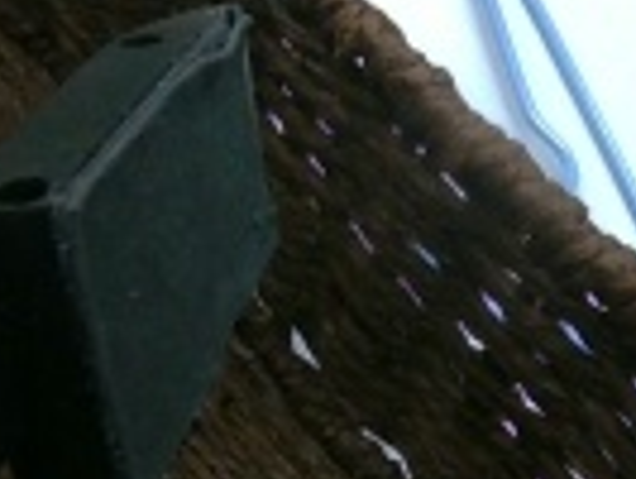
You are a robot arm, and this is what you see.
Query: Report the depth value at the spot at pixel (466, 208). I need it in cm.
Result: It's roughly 15.4 cm from the lens.
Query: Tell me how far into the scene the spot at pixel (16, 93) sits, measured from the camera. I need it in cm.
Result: It's about 27.8 cm away.
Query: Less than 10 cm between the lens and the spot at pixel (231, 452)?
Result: no
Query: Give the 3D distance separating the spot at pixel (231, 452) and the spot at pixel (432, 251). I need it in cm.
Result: I'd say 8.9 cm.
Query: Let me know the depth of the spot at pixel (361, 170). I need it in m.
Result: It's 0.173 m away.
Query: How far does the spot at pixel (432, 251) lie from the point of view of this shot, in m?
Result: The spot at pixel (432, 251) sits about 0.170 m away.
